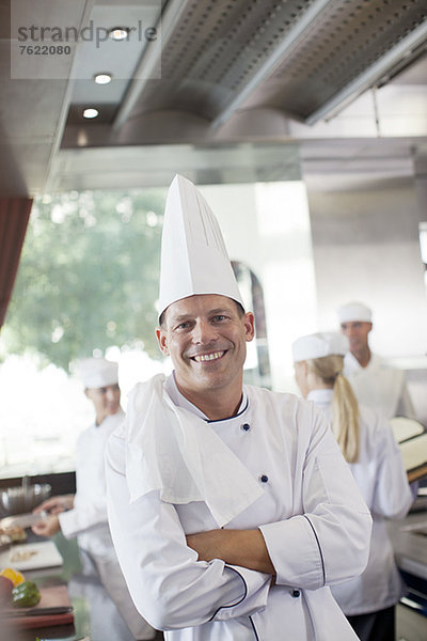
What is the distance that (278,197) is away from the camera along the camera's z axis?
293 cm

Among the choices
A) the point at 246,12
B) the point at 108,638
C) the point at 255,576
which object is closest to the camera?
the point at 255,576

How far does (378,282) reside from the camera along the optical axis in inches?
110

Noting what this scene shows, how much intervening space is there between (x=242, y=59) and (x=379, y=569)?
4.92 feet

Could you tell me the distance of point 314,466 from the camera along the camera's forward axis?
3.94ft

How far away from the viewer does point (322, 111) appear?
8.13 feet

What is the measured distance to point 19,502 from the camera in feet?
8.32

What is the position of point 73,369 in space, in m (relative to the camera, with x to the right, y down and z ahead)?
(-0.59, 0.20, 2.98)

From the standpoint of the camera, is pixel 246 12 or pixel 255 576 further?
pixel 246 12

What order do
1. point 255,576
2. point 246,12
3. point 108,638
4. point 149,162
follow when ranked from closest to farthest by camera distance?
point 255,576
point 108,638
point 246,12
point 149,162

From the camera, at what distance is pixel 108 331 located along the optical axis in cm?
310

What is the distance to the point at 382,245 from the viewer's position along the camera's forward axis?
282 centimetres

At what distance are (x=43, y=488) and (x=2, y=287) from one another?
802 millimetres

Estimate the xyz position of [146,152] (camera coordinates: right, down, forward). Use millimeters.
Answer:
(-249, -628, 2666)

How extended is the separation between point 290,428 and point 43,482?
75.9 inches

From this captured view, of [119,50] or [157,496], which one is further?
[119,50]

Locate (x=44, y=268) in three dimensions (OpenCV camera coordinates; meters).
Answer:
(-0.72, -0.22, 3.05)

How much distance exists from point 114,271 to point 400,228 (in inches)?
49.4

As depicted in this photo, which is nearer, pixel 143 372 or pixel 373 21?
pixel 373 21

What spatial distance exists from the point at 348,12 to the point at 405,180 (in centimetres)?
116

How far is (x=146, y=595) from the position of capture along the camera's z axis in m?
1.04

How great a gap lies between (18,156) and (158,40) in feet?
1.91

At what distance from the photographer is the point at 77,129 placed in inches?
100.0
